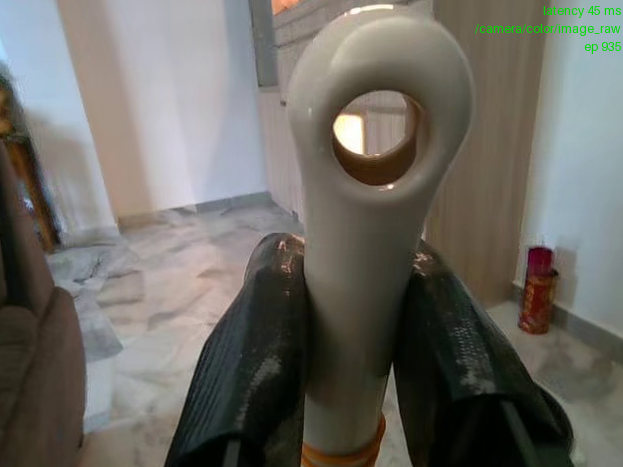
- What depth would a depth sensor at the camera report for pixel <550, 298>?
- 131.5 centimeters
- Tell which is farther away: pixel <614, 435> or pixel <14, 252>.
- pixel <614, 435>
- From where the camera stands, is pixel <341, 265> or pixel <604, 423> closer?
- pixel <341, 265>
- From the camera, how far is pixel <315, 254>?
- 7.0 centimeters
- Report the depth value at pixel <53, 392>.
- 85.7 centimeters
